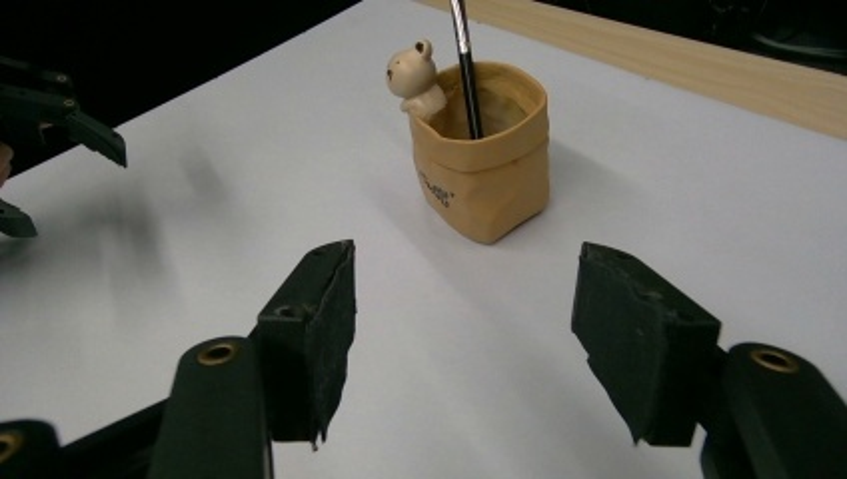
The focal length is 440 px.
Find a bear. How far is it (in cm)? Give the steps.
Pixel: (410, 74)
Edges: (406, 51), (424, 118)
Size in pixels = √((424 - 406)² + (118 - 51)²) = 69 px
True size ≈ 3.4 cm
Depth = focal length × true size / size in pixels = 440 × 3.4 / 69 = 21.7 cm
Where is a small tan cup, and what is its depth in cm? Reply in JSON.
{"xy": [484, 176], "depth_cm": 21.9}
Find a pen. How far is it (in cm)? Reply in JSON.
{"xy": [460, 24], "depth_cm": 23.8}
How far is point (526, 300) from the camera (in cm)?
23.0
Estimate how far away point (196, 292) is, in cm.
29.4
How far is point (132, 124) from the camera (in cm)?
49.9
